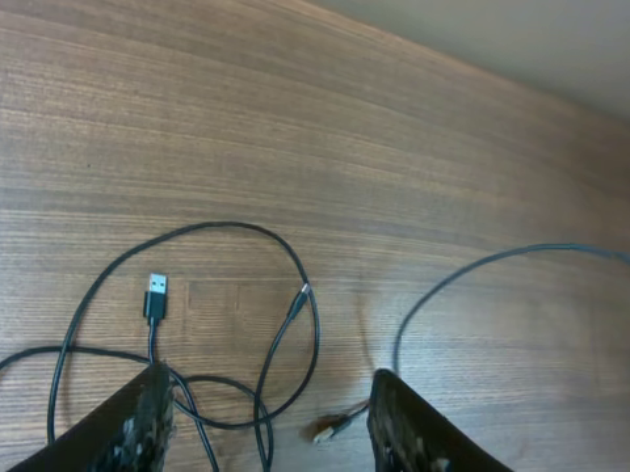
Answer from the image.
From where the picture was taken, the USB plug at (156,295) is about 27.6 cm away.
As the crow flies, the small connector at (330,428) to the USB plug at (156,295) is 16.5 cm.
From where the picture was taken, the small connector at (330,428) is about 32.4 cm away.
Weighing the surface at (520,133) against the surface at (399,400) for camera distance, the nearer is the surface at (399,400).
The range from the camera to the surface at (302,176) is 36.7 cm.
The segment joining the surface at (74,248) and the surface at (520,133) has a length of 52.1 cm.
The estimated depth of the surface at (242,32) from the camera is 36.9 cm.
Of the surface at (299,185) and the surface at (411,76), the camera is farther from the surface at (411,76).
